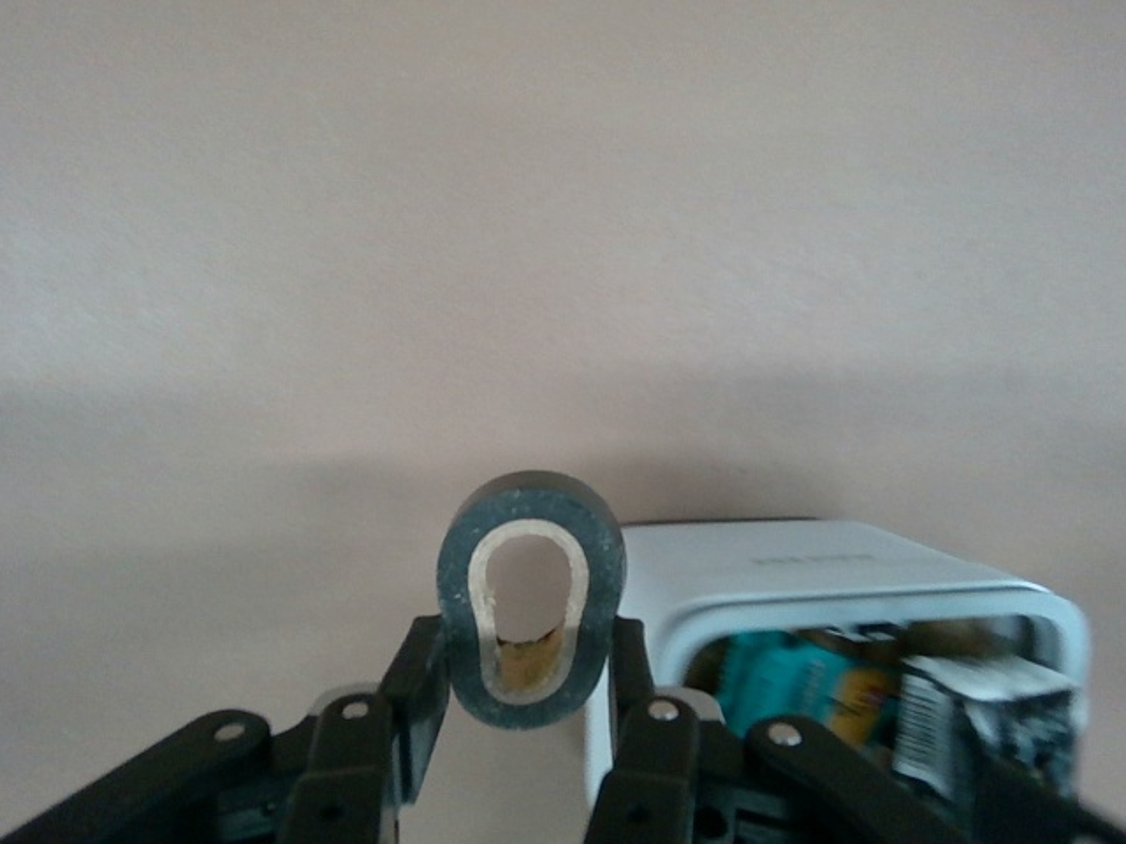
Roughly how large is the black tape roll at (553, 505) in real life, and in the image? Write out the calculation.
Physical span ≈ 5.9 cm
Opposite edges: (530, 472), (530, 727)
Span in the image = 727 - 472 = 255 px
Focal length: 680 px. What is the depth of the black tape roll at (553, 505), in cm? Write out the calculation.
Depth = focal length × physical span / span in the image = 680 × 5.9 / 255 = 15.7 cm
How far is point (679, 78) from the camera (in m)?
0.301
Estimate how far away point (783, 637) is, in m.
0.222
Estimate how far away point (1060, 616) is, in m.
0.217
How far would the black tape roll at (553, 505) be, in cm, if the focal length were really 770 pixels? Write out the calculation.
Depth = focal length × physical span / span in the image = 770 × 5.9 / 255 = 17.8 cm
